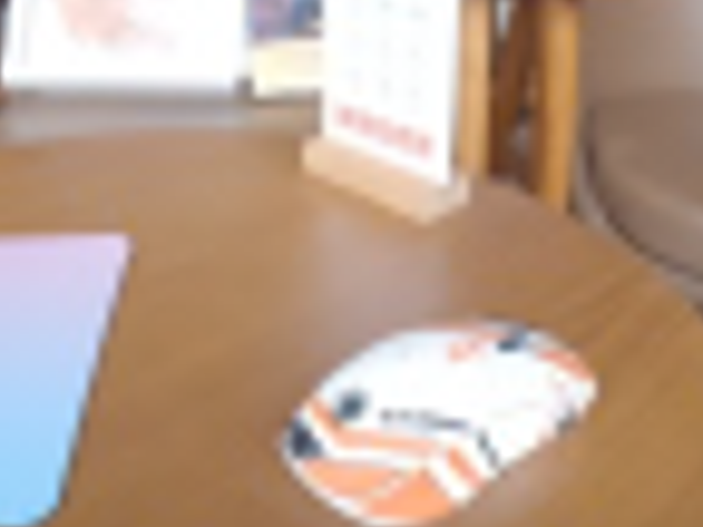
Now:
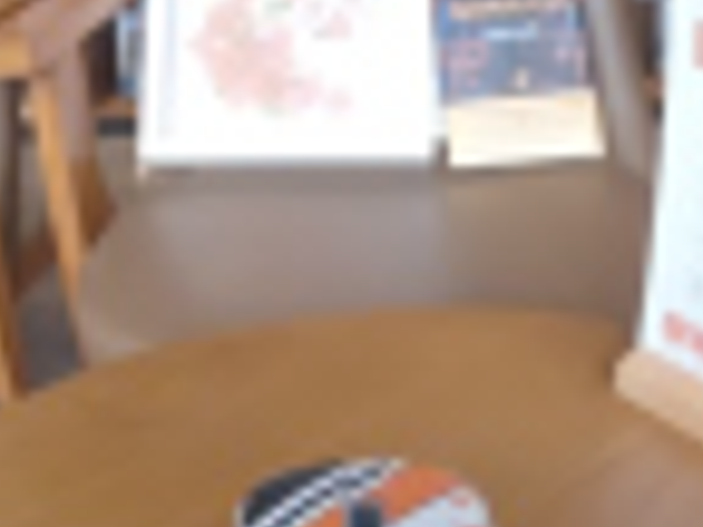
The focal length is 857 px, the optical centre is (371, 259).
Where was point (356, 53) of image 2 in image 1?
[182, 3]
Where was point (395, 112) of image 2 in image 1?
[210, 50]
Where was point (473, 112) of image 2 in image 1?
[274, 52]
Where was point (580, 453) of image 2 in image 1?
[266, 198]
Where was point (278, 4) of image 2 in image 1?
out of view
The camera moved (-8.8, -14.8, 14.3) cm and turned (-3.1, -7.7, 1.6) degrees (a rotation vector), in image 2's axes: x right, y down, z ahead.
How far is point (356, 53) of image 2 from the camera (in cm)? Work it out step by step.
In image 1: (182, 3)
Lens distortion: too large to triangulate
Depth: about 83.3 cm
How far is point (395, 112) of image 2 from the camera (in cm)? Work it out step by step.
In image 1: (210, 50)
Lens distortion: too large to triangulate
Depth: about 82.6 cm
